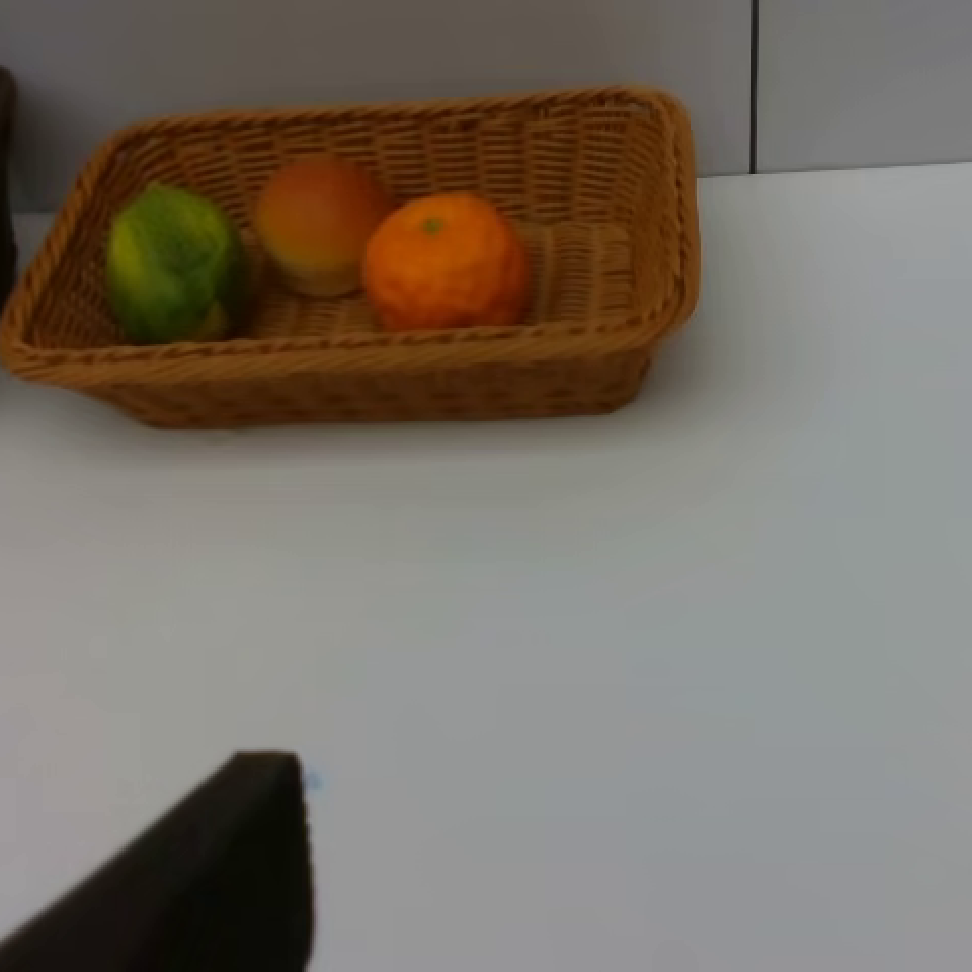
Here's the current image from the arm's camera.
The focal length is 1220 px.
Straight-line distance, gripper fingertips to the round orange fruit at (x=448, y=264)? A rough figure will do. Around 0.44 m to the round orange fruit at (x=448, y=264).
